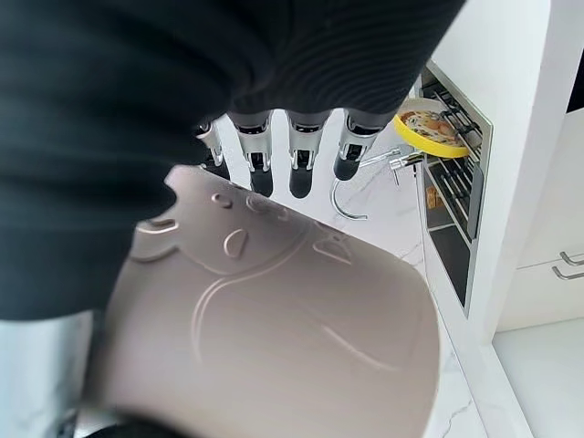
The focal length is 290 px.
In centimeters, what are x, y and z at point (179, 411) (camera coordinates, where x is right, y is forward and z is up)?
(-2.6, 7.5, -4.6)

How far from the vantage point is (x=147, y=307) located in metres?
0.085

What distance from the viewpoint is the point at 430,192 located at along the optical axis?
98.6cm

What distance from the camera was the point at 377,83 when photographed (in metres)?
0.072

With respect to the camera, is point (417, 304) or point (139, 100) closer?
point (139, 100)

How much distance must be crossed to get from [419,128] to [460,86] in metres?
0.101

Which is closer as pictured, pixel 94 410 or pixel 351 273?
pixel 94 410

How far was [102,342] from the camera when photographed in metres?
0.080

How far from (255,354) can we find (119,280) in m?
0.046

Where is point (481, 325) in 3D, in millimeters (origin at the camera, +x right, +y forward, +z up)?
(537, 762, -243)

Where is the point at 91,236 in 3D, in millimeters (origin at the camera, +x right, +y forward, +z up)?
(-40, 61, -1)

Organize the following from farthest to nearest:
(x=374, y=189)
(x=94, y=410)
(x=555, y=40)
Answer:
1. (x=374, y=189)
2. (x=555, y=40)
3. (x=94, y=410)

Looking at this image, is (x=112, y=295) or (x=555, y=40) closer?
(x=112, y=295)

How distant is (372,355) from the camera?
0.087 metres

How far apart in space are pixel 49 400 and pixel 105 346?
0.054ft

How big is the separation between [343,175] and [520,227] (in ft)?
1.371

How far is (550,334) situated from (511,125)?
860 mm

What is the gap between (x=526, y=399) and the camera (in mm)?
808

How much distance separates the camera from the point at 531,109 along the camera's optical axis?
31.5 centimetres

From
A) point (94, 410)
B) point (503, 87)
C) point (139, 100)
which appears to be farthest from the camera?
point (503, 87)

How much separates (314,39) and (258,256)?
0.065 meters

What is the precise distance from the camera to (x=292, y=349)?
0.274 feet

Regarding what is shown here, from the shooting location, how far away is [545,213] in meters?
0.478
